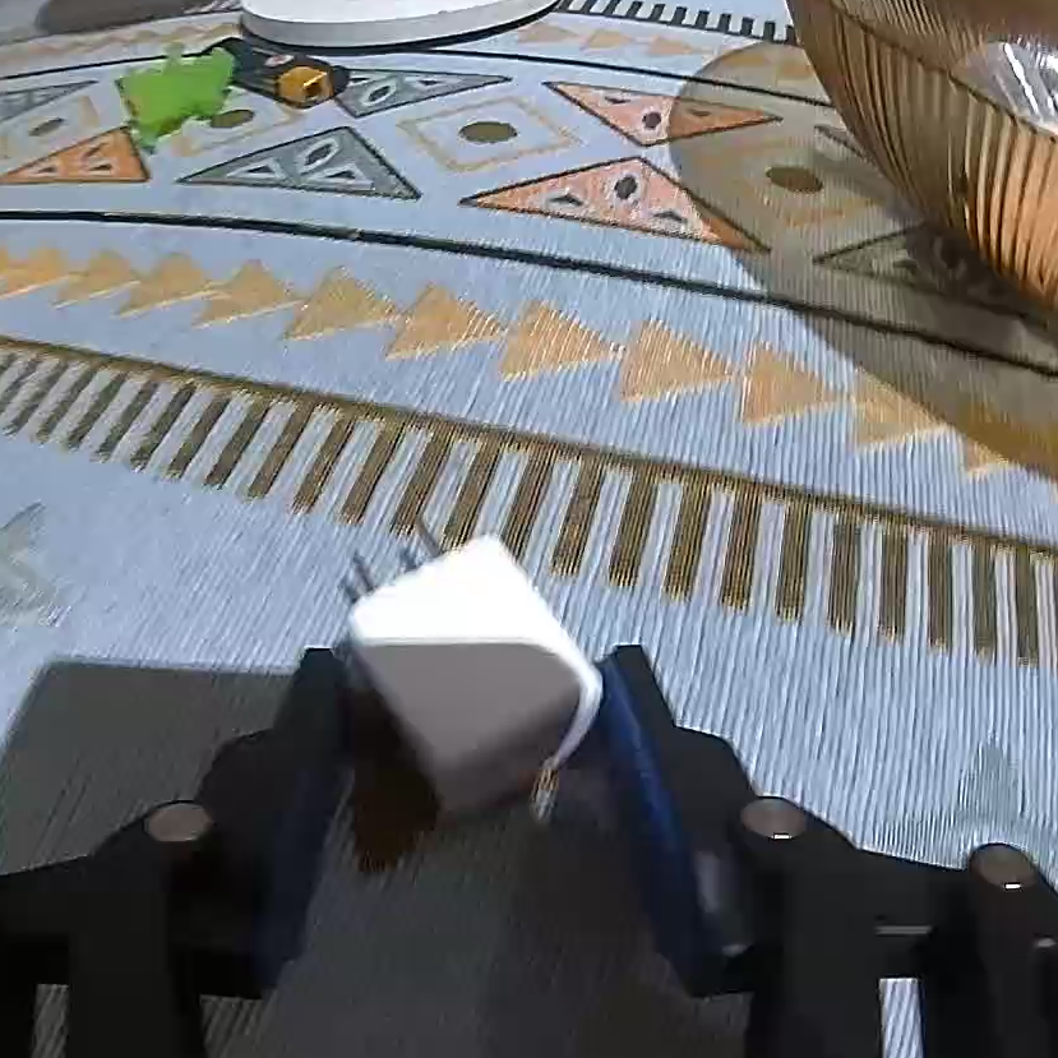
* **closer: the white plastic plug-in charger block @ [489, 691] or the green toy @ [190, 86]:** white plastic plug-in charger block
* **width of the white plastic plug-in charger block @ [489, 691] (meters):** 0.03
